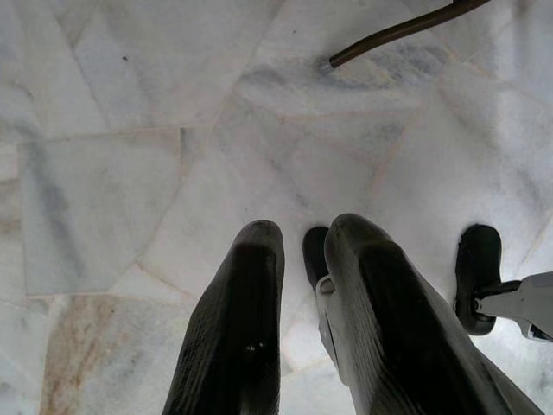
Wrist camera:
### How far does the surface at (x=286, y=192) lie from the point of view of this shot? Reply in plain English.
The surface at (x=286, y=192) sits about 68.3 cm away.

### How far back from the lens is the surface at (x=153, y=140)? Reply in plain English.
About 70.7 cm.

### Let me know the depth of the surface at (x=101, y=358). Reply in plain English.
It's about 71.2 cm away.

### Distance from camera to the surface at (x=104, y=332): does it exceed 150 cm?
no

